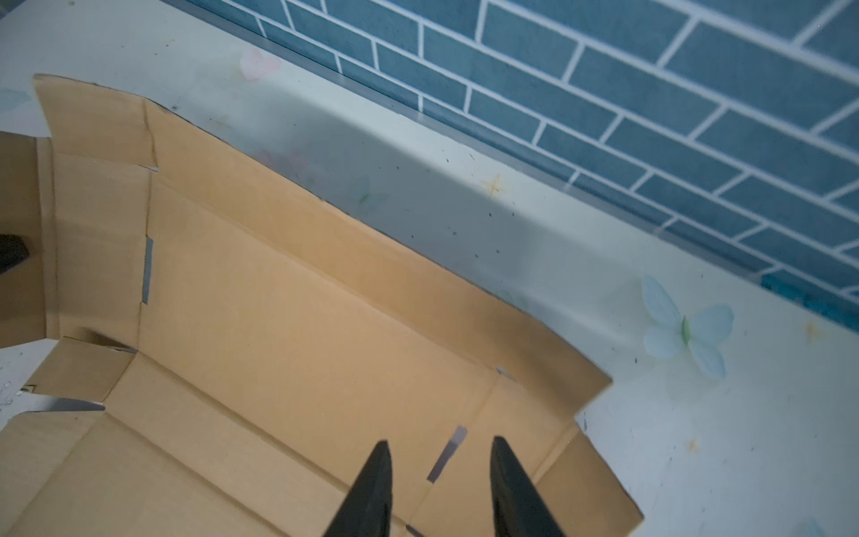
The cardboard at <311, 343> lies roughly 0.158 m from the fingertips.
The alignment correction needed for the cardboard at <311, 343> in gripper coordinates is 0.090 m to the left and 0.052 m down.
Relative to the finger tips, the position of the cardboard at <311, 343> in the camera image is higher.
